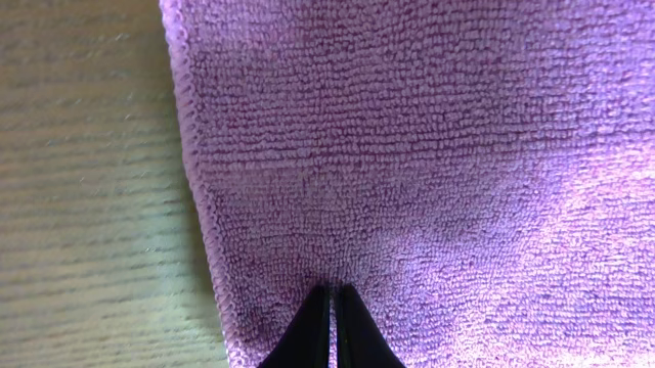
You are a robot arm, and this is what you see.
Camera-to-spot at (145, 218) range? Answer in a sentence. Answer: The spot at (145, 218) has a depth from the camera of 8.4 cm.
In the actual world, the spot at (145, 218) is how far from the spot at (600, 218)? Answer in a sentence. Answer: The distance of the spot at (145, 218) from the spot at (600, 218) is about 11.8 cm.
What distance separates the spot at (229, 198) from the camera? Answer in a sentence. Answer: The spot at (229, 198) has a depth from the camera of 8.0 cm.
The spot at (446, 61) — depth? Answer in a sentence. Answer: The camera sees the spot at (446, 61) at a depth of 7.3 cm.
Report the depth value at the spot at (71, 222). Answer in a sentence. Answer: The range from the camera to the spot at (71, 222) is 8.3 cm.
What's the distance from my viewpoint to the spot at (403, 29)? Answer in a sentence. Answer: Looking through the camera, the spot at (403, 29) is about 7.2 cm away.
